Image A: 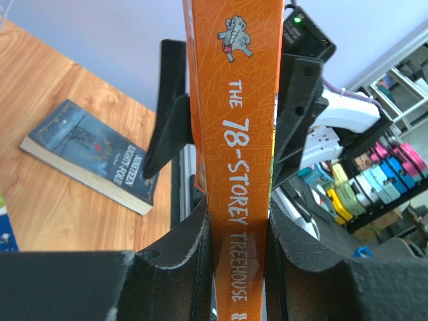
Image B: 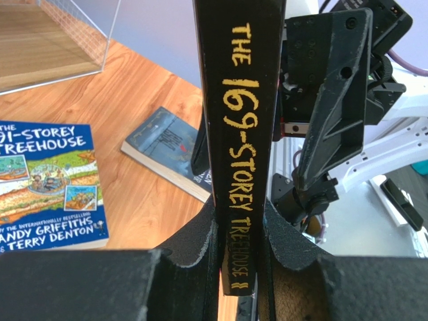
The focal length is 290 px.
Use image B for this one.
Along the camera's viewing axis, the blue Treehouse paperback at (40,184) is 399 millimeters out.
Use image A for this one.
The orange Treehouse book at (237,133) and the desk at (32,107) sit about 518 millimeters from each other.
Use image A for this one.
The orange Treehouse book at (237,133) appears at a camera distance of 89 millimeters.
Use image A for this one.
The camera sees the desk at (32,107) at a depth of 502 millimeters.
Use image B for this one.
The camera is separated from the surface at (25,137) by 429 millimeters.
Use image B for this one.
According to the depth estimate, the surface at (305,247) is 78 millimeters from the camera.
